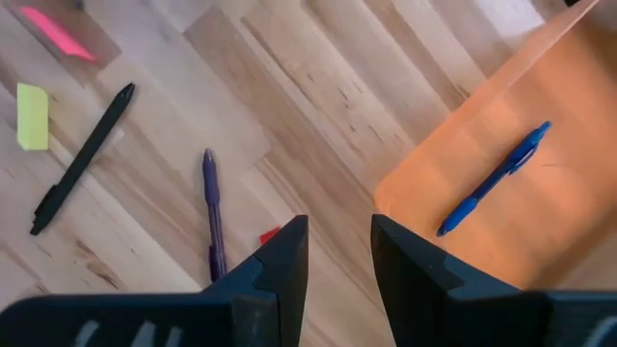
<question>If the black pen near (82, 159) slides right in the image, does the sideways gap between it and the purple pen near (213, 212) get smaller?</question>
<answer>Yes.</answer>
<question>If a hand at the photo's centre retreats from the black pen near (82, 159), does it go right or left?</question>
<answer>Right.</answer>
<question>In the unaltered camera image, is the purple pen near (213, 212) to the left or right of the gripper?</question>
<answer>Left.</answer>
